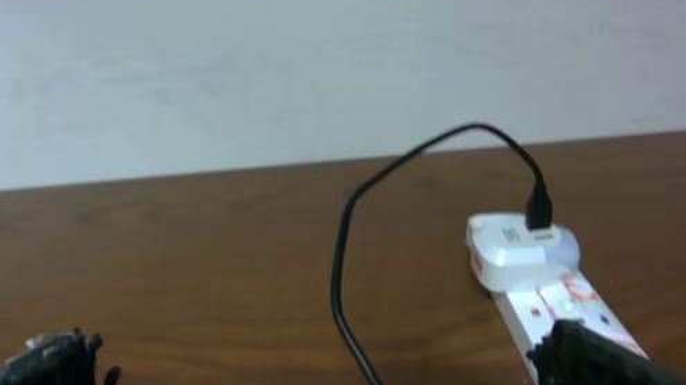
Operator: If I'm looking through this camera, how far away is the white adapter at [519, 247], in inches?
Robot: About 12.6 inches
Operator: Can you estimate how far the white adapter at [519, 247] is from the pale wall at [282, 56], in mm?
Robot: About 365 millimetres
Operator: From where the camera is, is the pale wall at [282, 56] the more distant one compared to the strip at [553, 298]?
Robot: Yes
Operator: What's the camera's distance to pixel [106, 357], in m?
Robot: About 0.326 metres
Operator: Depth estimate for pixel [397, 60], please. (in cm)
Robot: About 55.6 centimetres
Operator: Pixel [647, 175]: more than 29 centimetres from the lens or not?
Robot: Yes
